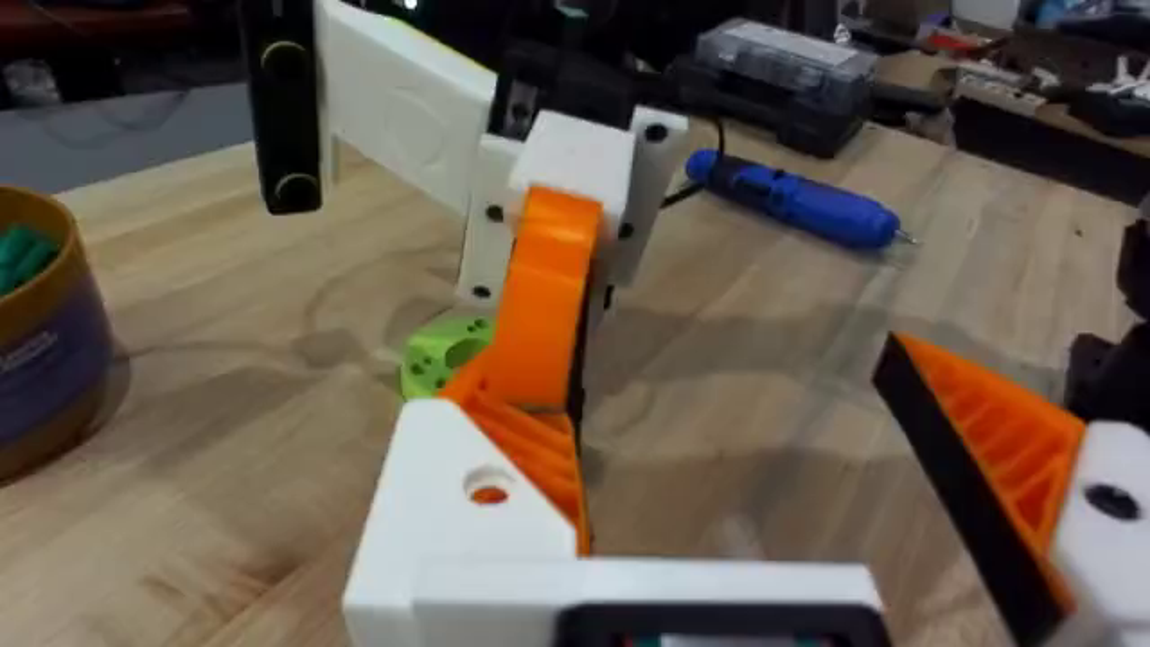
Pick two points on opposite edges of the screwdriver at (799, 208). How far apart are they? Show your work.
Actual size ≈ 4.4 cm
Endpoints: (794, 226), (809, 179)
Apparent size = √((809 - 794)² + (226 - 179)²) = 49 px
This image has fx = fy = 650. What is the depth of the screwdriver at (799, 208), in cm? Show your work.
Depth = focal length · actual size / apparent size = 650 · 4.4 / 49 = 58.4 cm
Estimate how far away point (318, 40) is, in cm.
27.0
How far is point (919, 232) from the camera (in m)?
0.654
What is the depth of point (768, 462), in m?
0.384
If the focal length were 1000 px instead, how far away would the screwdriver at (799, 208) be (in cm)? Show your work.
Depth = focal length · actual size / apparent size = 1000 · 4.4 / 49 = 89.8 cm
